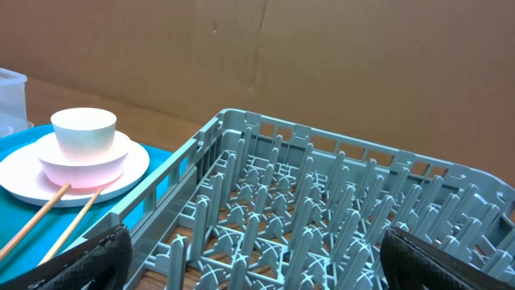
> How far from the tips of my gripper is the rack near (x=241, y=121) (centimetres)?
40.1
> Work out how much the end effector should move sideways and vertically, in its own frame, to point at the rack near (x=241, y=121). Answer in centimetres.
left: 2.8 / down: 9.3
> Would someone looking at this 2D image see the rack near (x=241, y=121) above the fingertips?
yes
